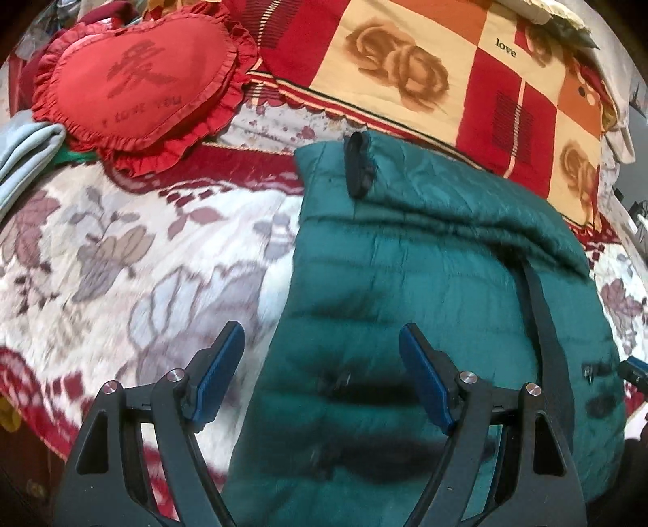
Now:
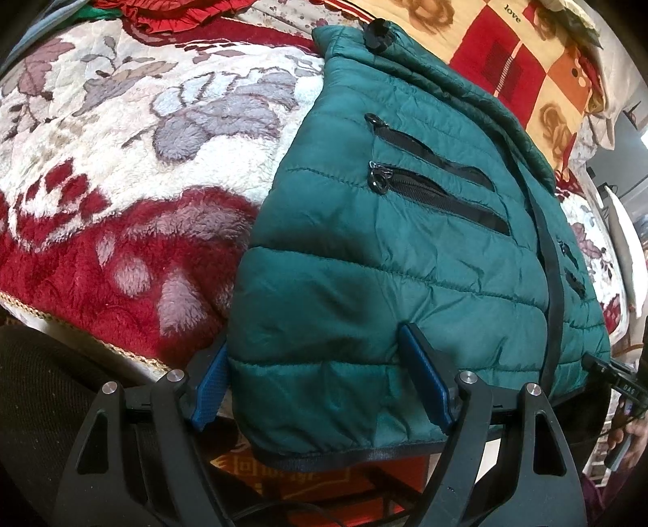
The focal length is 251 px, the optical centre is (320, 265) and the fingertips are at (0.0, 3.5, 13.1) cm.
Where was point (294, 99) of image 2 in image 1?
[257, 321]
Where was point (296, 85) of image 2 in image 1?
[262, 287]
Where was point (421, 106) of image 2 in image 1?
[418, 277]
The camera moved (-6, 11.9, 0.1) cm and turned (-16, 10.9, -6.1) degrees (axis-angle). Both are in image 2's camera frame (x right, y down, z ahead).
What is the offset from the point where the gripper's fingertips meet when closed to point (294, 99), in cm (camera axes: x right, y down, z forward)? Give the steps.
In image 1: (257, 321)
Lens distortion: too large to triangulate
Depth ≈ 16.5 cm
Right of the camera ≈ -2.1 cm
Down from the camera ≈ -13.1 cm
Offset = (right, down, depth) − fingertips = (-2.1, -13.1, 16.5) − (0.0, 3.5, 13.1) = (-2.1, -16.6, 3.4) cm
If I closed now, would that point be between the fingertips? no
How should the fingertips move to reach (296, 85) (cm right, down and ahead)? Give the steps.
In image 1: (262, 287)
Lens distortion: too large to triangulate
Depth ≈ 17.9 cm
Right of the camera ≈ -2.2 cm
Down from the camera ≈ -15.9 cm
Offset = (right, down, depth) − fingertips = (-2.2, -15.9, 17.9) − (0.0, 3.5, 13.1) = (-2.2, -19.4, 4.8) cm
If I closed now, would that point be between the fingertips? no
